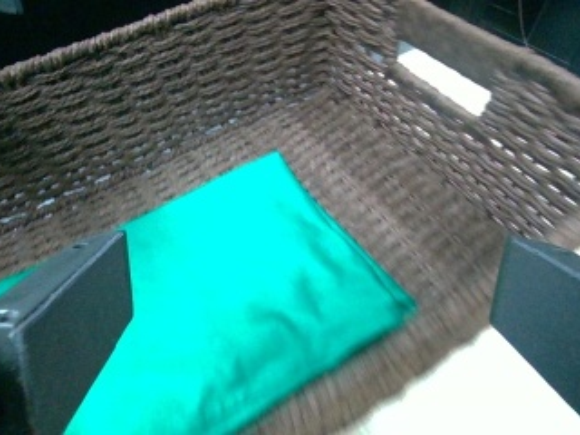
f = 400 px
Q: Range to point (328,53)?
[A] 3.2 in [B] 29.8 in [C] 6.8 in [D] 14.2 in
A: [D]
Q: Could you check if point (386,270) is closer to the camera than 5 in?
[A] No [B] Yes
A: [A]
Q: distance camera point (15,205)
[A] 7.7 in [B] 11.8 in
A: [B]
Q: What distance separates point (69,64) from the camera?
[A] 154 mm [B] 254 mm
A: [B]
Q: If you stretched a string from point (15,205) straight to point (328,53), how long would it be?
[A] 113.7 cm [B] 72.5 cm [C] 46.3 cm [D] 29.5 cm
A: [D]
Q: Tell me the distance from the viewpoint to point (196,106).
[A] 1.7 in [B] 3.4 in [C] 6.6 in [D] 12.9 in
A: [D]
